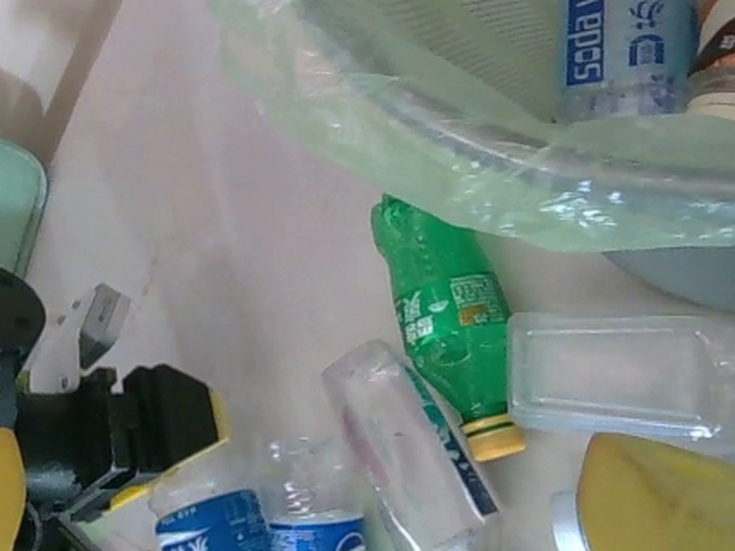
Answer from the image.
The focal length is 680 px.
**Question:** Which sits further from the lens, pixel column 680, row 108 or pixel column 478, row 136?
**Answer:** pixel column 680, row 108

**Question:** Point to any bin. Write NOT_FOUND for anything that's not in the picture.
**Answer:** column 313, row 69

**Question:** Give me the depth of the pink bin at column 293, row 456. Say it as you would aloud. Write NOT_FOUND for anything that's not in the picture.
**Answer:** NOT_FOUND

